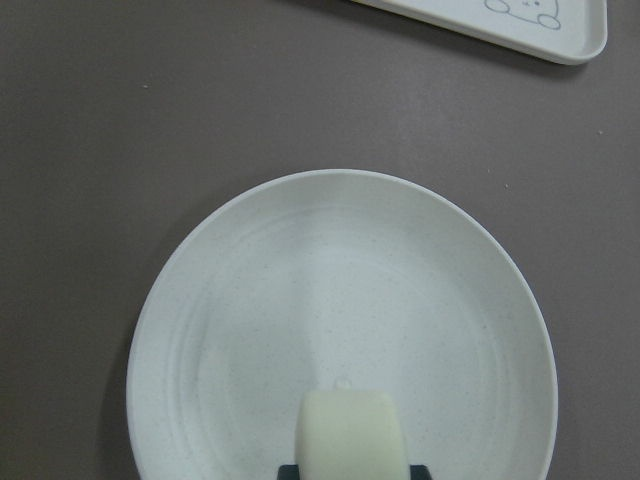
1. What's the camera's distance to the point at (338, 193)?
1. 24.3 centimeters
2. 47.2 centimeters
1
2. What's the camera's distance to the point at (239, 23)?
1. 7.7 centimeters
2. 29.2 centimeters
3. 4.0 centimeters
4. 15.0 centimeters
2
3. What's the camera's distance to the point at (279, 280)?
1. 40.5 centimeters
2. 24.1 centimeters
2
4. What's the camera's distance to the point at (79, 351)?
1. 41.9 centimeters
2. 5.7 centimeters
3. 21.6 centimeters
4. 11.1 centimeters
3
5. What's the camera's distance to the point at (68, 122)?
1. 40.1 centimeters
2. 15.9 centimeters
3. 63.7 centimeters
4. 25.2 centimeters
4
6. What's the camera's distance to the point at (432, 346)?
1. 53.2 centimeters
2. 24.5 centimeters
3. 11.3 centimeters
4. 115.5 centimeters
2
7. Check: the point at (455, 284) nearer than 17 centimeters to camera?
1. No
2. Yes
1
